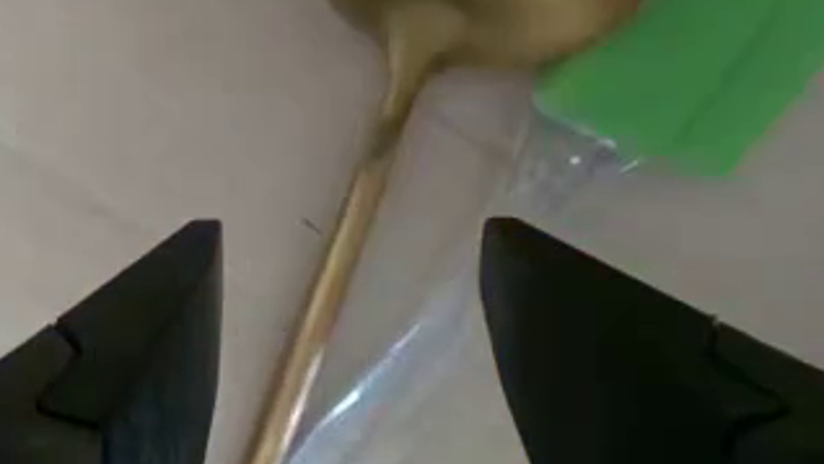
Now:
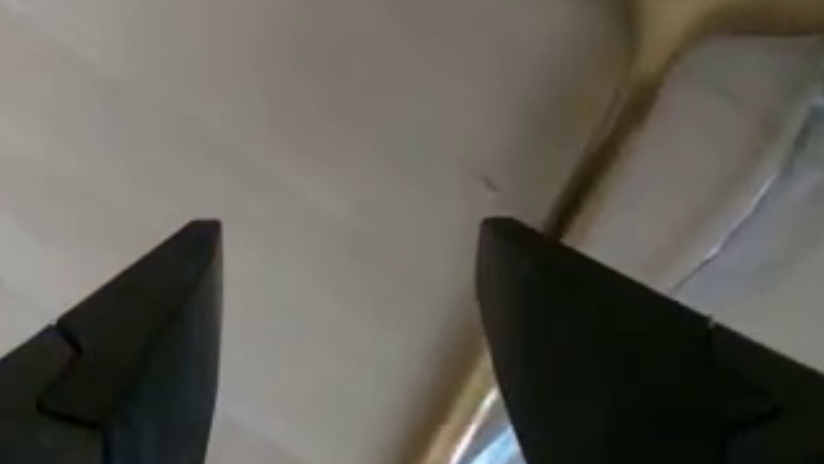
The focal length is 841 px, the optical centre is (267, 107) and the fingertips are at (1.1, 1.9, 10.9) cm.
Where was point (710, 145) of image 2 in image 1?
[455, 177]
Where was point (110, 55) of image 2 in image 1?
out of view
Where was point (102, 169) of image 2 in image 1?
out of view
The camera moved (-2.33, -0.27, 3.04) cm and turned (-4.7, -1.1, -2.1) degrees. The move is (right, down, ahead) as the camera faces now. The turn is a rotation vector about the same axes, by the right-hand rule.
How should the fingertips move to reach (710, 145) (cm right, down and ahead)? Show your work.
Match in image 1: (455, 177)
Lens distortion: small
With the camera's turn undone = (455, 177) rotated by (4.7, 1.1, 2.1) degrees = (470, 115)
Shift in x = 470 - 710 = -240 px
Pixels from centre = 470 - 267 = 203 px
Depth = (focal length * move right - pixels from centre * move ahead) / shift = (841 * (-2.33) - 203 * 3.04) / (-240) = (-1959.53 - 617.12) / (-240) = -2576.65 / (-240) = 10.7 cm
Right of the camera = (x - centre x) * depth / focal length = (710 - 267) * 10.7 / 841 = 5.6 cm
Down from the camera = (y - centre y) * depth / focal length = (145 - 107) * 10.7 / 841 = 0.5 cm
Offset = (right, down, depth) - fingertips = (5.6, 0.5, 10.7) - (1.1, 1.9, 10.9) = (4.5, -1.4, -0.2) cm
Would closing now pinch that exact spot? maybe
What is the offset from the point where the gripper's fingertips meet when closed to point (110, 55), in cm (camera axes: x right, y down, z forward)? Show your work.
Match in image 1: out of view, so can't triangulate
Estimated depth ~ 12.9 cm
Right of the camera = (x - centre x) * depth / focal length = (110 - 267) * 12.9 / 841 = -2.4 cm
Down from the camera = (y - centre y) * depth / focal length = (55 - 107) * 12.9 / 841 = -0.8 cm
Offset = (right, down, depth) - fingertips = (-2.4, -0.8, 12.9) - (1.1, 1.9, 10.9) = (-3.5, -2.7, 2.0) cm
Would closing now pinch that exact spot? no
